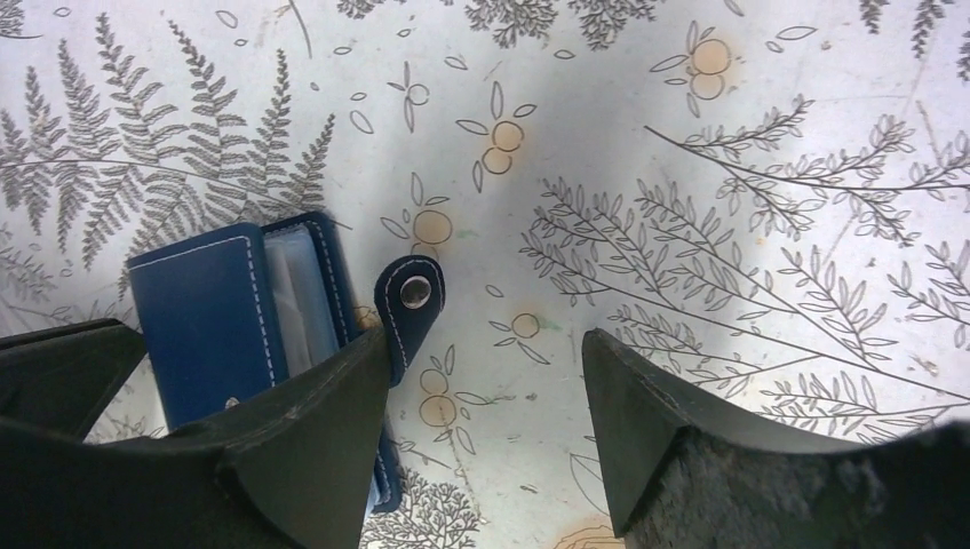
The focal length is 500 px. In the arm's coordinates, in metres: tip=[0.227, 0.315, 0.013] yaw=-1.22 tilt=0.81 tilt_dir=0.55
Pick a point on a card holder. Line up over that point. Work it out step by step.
Card holder: pixel (240, 291)
Where the gripper would land: (493, 334)
Gap right in the picture ≈ -0.065 m
Gap up in the picture ≈ 0.017 m
Picture right, in the arm's axes = (cos(yaw), sin(yaw)) = (cos(-1.22), sin(-1.22)) = (0.344, -0.939)
Picture up, in the arm's axes = (-sin(yaw), cos(yaw)) = (0.939, 0.344)
Move = gap right · picture right + gap up · picture up = -0.065 · (0.344, -0.939) + 0.017 · (0.939, 0.344) = (-0.006, 0.067) m
New position = tip + move = (0.227, 0.315) + (-0.006, 0.067) = (0.221, 0.382) m
Length of the move = √((-0.006)² + 0.067²) = 0.067 m
Lined up before the move (within 0.02 m)? 0.067 ≥ 0.02, so no
